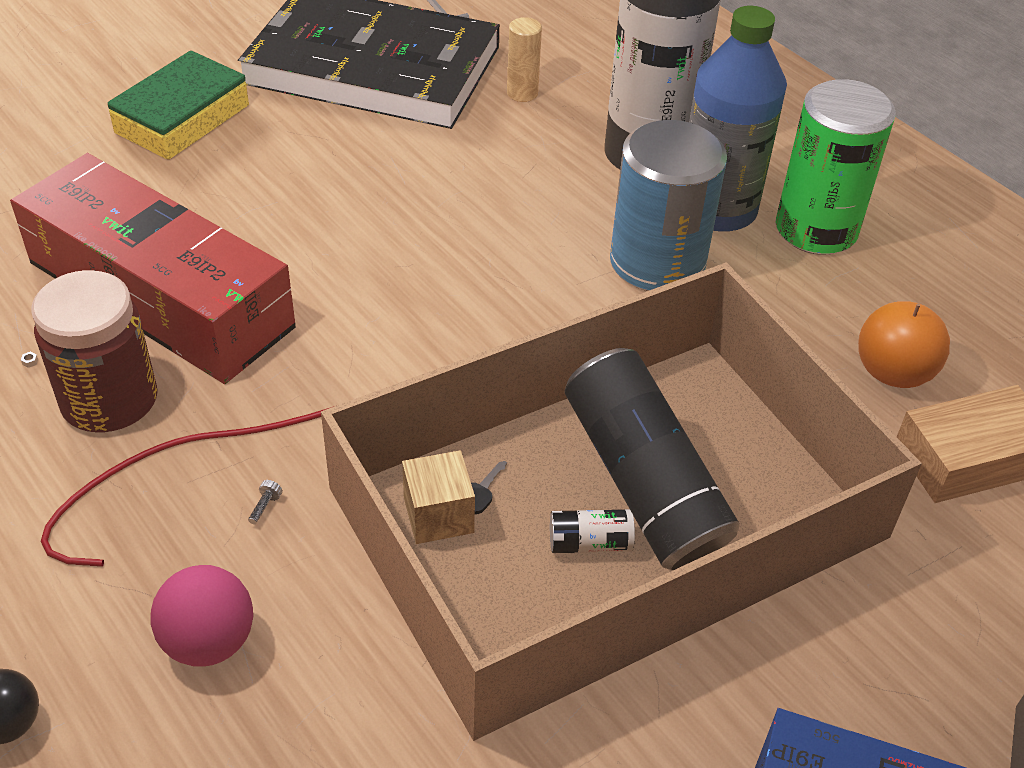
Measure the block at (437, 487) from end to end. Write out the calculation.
True size ≈ 5.1 cm
Edges: (431, 456), (447, 537)
Size in pixels = √((447 - 431)² + (537 - 456)²) = 83 px
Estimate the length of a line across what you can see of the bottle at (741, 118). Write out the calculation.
True size ≈ 6.5 cm
Edges: (691, 109), (777, 126)
Size in pixels = √((777 - 691)² + (126 - 109)²) = 88 px
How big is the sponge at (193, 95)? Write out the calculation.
True size ≈ 10.8 cm
Edges: (126, 138), (234, 70)
Size in pixels = √((234 - 126)² + (138 - 70)²) = 128 px
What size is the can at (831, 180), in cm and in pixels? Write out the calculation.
True size ≈ 13.3 cm
Edges: (813, 253), (856, 81)
Size in pixels = √((856 - 813)² + (253 - 81)²) = 177 px
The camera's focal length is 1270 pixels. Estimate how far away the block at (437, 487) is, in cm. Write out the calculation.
Distance = focal length · true size / size in pixels = 1270 · 5.1 / 83 = 78.0 cm
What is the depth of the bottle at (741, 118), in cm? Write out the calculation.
Distance = focal length · true size / size in pixels = 1270 · 6.5 / 88 = 93.8 cm
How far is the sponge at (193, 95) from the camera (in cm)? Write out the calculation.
Distance = focal length · true size / size in pixels = 1270 · 10.8 / 128 = 107.2 cm
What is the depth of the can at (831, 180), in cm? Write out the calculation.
Distance = focal length · true size / size in pixels = 1270 · 13.3 / 177 = 95.4 cm
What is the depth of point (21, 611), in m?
0.752
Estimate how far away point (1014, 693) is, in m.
0.737
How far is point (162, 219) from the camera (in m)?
0.902
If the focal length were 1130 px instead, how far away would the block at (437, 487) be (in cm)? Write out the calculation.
Distance = focal length · true size / size in pixels = 1130 · 5.1 / 83 = 69.4 cm
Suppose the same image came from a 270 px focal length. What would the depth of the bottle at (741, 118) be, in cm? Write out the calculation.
Distance = focal length · true size / size in pixels = 270 · 6.5 / 88 = 19.9 cm
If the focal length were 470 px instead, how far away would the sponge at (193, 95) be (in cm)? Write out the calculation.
Distance = focal length · true size / size in pixels = 470 · 10.8 / 128 = 39.7 cm
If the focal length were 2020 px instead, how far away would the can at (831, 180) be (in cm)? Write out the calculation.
Distance = focal length · true size / size in pixels = 2020 · 13.3 / 177 = 151.8 cm
